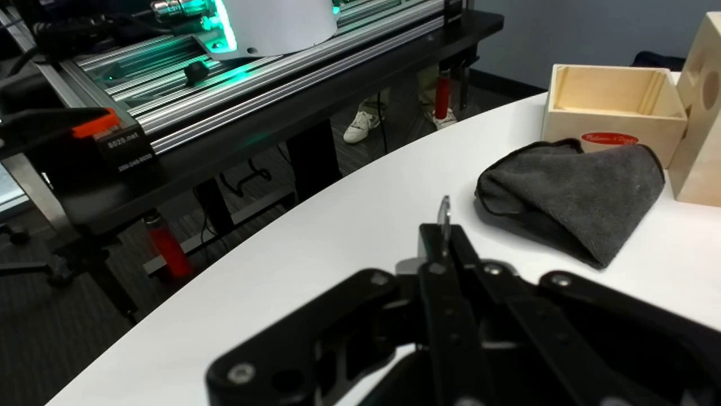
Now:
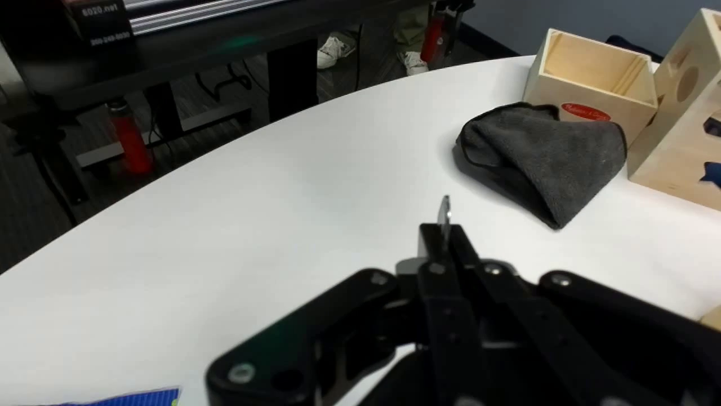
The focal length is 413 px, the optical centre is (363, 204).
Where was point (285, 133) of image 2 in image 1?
[306, 215]
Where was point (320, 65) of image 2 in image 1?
[352, 140]
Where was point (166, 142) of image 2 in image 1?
[220, 238]
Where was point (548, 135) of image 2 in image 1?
[569, 171]
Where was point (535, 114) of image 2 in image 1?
[555, 151]
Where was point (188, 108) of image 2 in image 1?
[237, 202]
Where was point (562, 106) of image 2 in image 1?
[582, 137]
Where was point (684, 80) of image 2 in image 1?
[706, 86]
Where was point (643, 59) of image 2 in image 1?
[661, 73]
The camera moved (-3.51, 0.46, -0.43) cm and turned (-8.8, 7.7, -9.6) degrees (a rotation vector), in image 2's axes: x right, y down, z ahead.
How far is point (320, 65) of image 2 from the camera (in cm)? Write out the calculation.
Same point in image 1: (352, 140)
Lens distortion: small
Corrected for the turn = (352, 140) rotated by (8.8, -7.7, 9.6) degrees = (312, 66)
Disparity in x = 312 - 320 = -8 px, too small to triangulate
Estimated depth: about 189.8 cm
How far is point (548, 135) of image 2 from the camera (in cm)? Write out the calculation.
Same point in image 1: (569, 171)
Lens distortion: small
Corrected for the turn = (569, 171) rotated by (8.8, -7.7, 9.6) degrees = (514, 139)
Disparity in x = 514 - 548 = -34 px
Pixels from centre = 514 - 363 = 151 px
Depth = (focal length * move right - pixels from centre * move ahead) / disparity = (413 * (-3.51) - 151 * (-0.43)) / (-34) = (-1449.63 - (-64.93)) / (-34) = -1384.7 / (-34) = 40.7 cm
